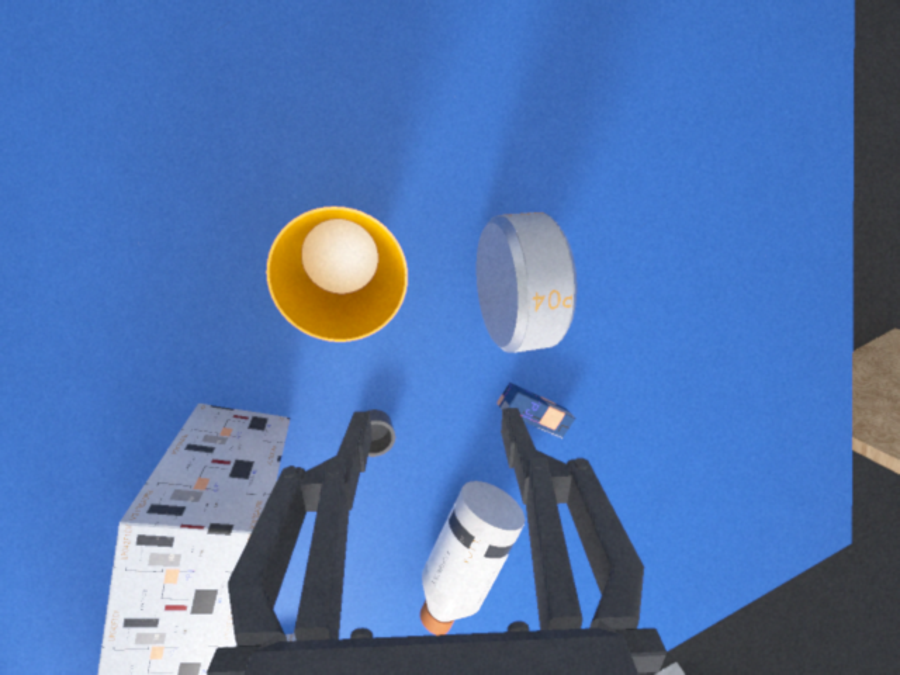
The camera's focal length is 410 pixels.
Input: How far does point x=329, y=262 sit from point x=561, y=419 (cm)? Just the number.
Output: 22
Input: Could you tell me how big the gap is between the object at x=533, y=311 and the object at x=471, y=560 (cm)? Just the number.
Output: 13
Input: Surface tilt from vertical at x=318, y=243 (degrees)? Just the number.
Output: 90
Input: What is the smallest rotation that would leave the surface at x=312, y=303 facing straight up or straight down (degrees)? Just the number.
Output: 82
